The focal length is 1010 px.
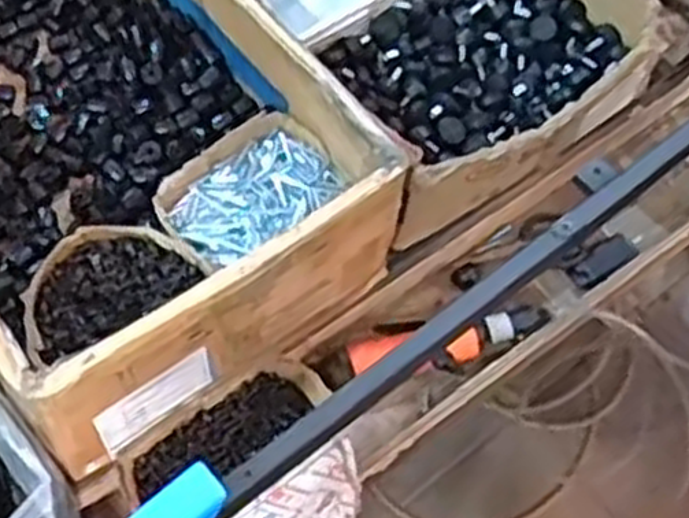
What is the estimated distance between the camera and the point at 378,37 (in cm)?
103.6

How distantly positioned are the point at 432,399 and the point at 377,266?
0.135 metres

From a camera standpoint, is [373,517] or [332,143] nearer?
[332,143]

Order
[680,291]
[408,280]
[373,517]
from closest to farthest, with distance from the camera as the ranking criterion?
[408,280] < [373,517] < [680,291]

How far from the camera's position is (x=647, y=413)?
1.561m

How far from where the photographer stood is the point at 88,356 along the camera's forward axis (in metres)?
0.708

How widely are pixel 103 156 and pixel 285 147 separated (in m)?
0.188

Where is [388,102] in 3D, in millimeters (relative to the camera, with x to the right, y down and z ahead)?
(43, -155, 991)

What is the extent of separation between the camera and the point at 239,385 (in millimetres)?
870

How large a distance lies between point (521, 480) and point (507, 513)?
0.173ft

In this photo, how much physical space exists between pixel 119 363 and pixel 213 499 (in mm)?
180

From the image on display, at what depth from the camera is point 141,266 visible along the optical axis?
0.855m

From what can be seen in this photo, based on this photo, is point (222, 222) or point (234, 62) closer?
point (222, 222)

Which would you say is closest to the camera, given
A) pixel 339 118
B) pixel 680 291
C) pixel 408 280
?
pixel 339 118

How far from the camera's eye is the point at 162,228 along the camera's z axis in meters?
0.865

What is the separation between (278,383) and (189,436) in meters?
0.088

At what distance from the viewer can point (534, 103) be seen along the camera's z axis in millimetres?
1010

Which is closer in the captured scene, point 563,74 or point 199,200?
point 199,200

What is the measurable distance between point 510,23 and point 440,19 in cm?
7.3

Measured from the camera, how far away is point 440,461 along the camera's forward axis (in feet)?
5.095

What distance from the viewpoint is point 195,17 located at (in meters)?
0.995

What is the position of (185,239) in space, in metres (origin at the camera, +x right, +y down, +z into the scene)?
(-0.138, -0.017, 0.869)

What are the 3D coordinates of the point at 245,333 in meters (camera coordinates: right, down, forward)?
(-0.080, 0.060, 0.819)
